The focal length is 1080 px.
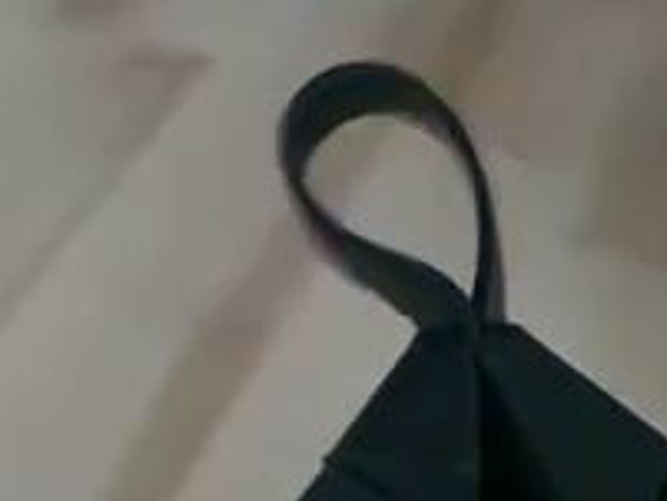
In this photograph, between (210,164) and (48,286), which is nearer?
(48,286)

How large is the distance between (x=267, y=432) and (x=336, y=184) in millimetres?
59

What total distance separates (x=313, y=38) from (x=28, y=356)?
10.2cm

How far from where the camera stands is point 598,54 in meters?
0.248

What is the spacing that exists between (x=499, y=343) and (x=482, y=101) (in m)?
0.140

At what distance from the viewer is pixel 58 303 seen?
192 mm

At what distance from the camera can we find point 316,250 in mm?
203

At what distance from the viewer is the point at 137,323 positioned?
0.191 meters

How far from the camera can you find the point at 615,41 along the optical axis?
25.3cm

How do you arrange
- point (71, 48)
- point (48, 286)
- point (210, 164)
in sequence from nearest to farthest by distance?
1. point (48, 286)
2. point (210, 164)
3. point (71, 48)

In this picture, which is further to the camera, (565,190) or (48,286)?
(565,190)

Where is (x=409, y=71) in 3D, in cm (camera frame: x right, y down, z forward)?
(1.7, -4.1, 24.0)

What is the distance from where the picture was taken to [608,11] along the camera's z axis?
0.852 ft

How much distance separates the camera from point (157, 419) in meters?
0.178

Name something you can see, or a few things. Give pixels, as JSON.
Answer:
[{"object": "small black ring", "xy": [386, 187]}]

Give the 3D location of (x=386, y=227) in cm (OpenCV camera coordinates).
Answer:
(1.1, -0.5, 20.8)

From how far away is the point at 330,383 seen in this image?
0.184 m

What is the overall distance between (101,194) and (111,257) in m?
0.016
